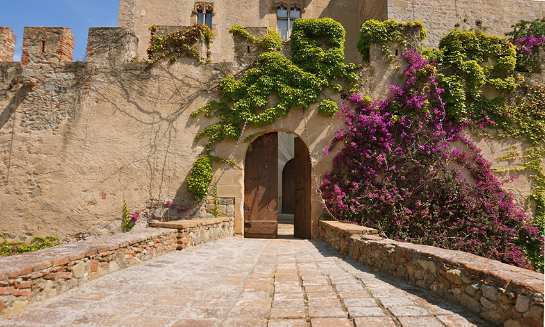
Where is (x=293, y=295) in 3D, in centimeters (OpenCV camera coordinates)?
(19, 116, 286)

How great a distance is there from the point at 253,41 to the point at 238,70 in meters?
0.73

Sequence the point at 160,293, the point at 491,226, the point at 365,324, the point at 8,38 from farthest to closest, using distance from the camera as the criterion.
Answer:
1. the point at 8,38
2. the point at 491,226
3. the point at 160,293
4. the point at 365,324

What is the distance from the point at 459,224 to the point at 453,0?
7.74m

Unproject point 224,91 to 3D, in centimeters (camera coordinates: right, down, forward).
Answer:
(-107, -162, 729)

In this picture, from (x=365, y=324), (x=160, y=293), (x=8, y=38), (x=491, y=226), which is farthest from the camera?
(x=8, y=38)

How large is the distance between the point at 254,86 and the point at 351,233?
4030mm

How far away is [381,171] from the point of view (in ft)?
22.6

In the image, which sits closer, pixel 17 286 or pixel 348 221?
pixel 17 286

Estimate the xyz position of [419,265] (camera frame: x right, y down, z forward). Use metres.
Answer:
(1.39, 0.96, 3.06)

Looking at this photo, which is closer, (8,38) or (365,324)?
(365,324)

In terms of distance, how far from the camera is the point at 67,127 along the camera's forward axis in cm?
741

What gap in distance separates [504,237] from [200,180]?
248 inches

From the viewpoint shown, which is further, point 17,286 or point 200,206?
point 200,206

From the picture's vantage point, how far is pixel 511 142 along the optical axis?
7.18 meters

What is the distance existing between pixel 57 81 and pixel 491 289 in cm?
882

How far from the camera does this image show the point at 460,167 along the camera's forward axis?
706 centimetres

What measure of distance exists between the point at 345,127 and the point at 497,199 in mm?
3442

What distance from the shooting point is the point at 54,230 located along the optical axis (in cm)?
714

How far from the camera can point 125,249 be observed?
365 cm

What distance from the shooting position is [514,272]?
7.41 ft

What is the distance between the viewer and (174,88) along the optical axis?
7.48m

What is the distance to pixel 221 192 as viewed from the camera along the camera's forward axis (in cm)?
715
